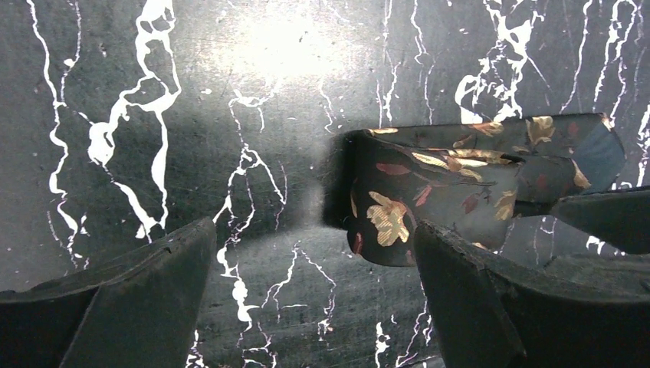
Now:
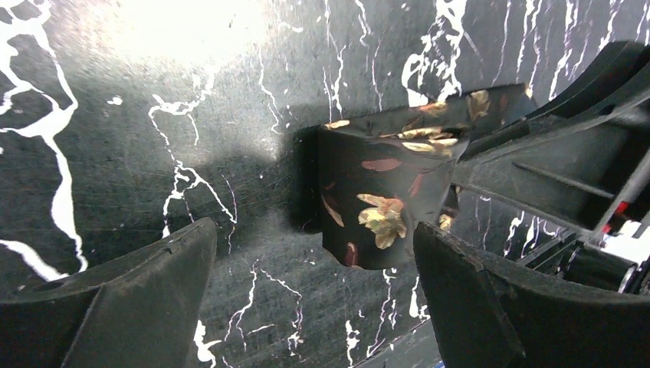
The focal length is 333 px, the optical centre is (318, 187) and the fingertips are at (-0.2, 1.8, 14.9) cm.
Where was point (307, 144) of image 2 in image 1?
[356, 145]
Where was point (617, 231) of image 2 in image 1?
out of view
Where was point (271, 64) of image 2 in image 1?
[331, 73]
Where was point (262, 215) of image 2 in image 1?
[308, 202]
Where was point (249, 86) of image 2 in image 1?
[310, 89]
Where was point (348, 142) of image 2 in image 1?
[371, 145]
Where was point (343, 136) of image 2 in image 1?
[370, 139]
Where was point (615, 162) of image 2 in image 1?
out of view
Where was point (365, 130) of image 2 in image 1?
[413, 141]
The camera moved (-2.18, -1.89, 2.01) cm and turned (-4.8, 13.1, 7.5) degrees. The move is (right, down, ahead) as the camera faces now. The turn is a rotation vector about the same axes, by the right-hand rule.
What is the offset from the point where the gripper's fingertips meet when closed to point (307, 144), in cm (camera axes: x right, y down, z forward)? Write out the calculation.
Match in image 1: (356, 145)
Lens distortion: small
Corrected for the turn = (356, 145) rotated by (4.8, -13.1, -7.5) degrees = (272, 116)
Parallax in x = 272 − 307 = -35 px
Pixels from centre = 272 − 318 = -46 px
Depth = (focal length × move right − pixels from centre × move ahead) ÷ parallax = (333 × (-2.18) − (-46) × 2.01) ÷ (-35) = (-725.94 − (-92.46)) ÷ (-35) = -633.48 ÷ (-35) = 18.1 cm
Right of the camera = (x − centre x) × depth ÷ focal length = (307 − 318) × 18.1 ÷ 333 = -0.6 cm
Down from the camera = (y − centre y) × depth ÷ focal length = (144 − 187) × 18.1 ÷ 333 = -2.3 cm
Offset = (right, down, depth) − fingertips = (-0.6, -2.3, 18.1) − (-0.2, 1.8, 14.9) = (-0.4, -4.1, 3.2) cm
Between the fingers? no
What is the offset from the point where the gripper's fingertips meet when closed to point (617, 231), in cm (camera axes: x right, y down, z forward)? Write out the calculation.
Match in image 1: out of view, so can't triangulate
Depth by eye ≈ 17.5 cm
Right of the camera ≈ 16.0 cm
Down from the camera ≈ 2.3 cm
Offset = (right, down, depth) − fingertips = (16.0, 2.3, 17.5) − (-0.2, 1.8, 14.9) = (16.2, 0.5, 2.6) cm
Between the fingers? no
